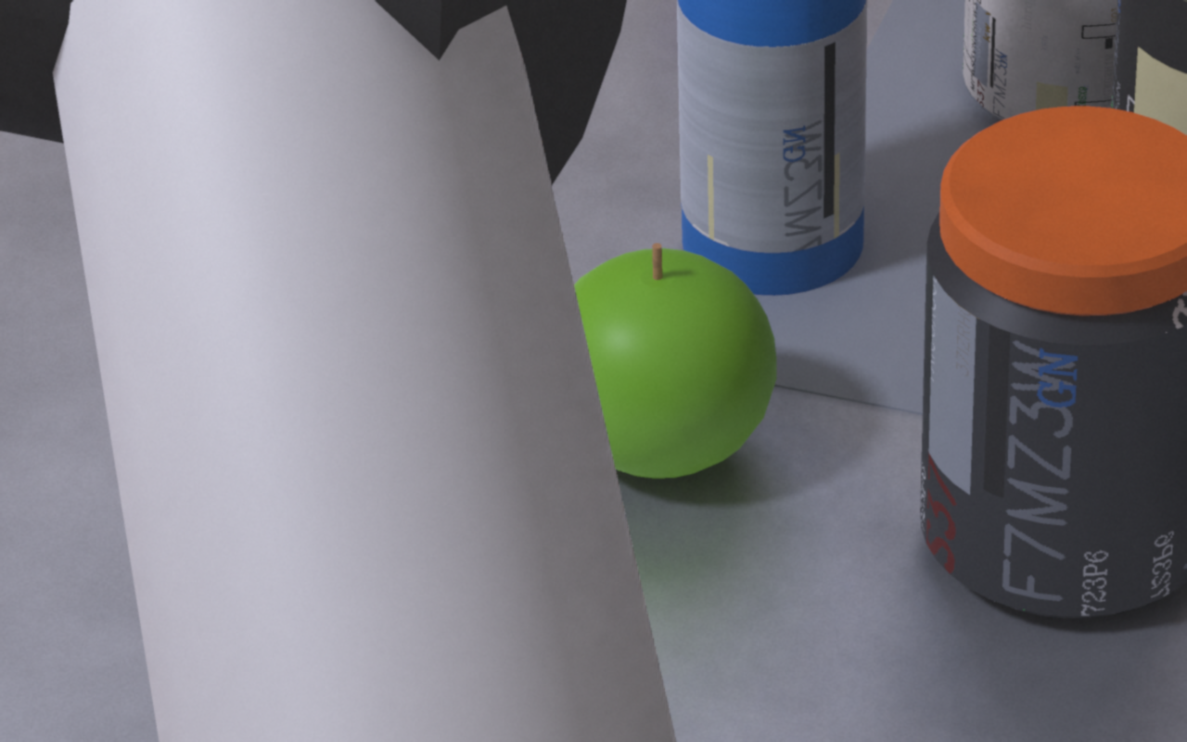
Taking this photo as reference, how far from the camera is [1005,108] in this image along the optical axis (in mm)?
1222

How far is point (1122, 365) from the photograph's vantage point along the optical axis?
3.294 feet

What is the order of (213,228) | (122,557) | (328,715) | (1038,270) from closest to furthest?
(328,715) → (213,228) → (1038,270) → (122,557)

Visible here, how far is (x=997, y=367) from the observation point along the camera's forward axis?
1013mm

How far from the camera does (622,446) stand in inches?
42.68

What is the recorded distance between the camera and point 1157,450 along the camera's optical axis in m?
1.025

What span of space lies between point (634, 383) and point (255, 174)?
0.510 metres

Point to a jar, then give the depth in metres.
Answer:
[1059, 364], 1.004 metres

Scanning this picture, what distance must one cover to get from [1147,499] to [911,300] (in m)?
0.151

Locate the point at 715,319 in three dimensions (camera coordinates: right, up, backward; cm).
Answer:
(3.1, 1.3, -107.9)

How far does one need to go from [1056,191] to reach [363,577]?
50.2 cm

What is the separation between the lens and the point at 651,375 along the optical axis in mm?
1073

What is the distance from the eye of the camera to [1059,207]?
100.9 centimetres

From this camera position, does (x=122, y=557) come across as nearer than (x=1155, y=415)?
No

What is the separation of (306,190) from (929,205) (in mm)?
650

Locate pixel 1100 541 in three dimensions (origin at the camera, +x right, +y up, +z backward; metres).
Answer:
(0.126, -0.042, -1.038)

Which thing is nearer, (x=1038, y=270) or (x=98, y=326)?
(x=98, y=326)

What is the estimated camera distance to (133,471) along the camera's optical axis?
57.2 cm
